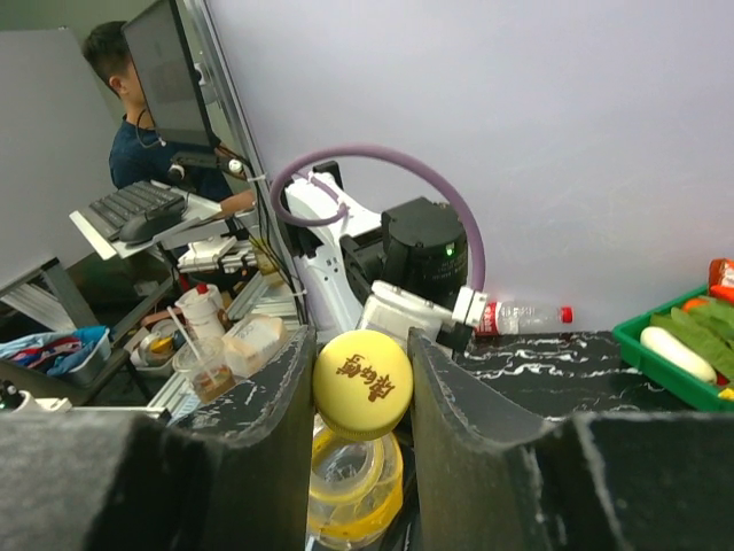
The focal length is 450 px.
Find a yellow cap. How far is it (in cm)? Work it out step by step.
Position in the image: (362, 372)
Endpoints: (362, 330), (362, 440)
Size in the image = 440 - 330 = 110 px
True size ≈ 3.1 cm
Depth = focal length · true size / size in the image = 450 · 3.1 / 110 = 12.7 cm
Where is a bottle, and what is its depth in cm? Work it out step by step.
Position in the image: (506, 318)
Endpoints: (523, 303), (525, 332)
Size in the image = √((525 - 523)² + (332 - 303)²) = 29 px
True size ≈ 5.9 cm
Depth = focal length · true size / size in the image = 450 · 5.9 / 29 = 91.6 cm
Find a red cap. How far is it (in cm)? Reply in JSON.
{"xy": [567, 312], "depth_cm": 85.0}
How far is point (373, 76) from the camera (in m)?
0.755
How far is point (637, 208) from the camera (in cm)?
75.7
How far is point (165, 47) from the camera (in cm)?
68.3
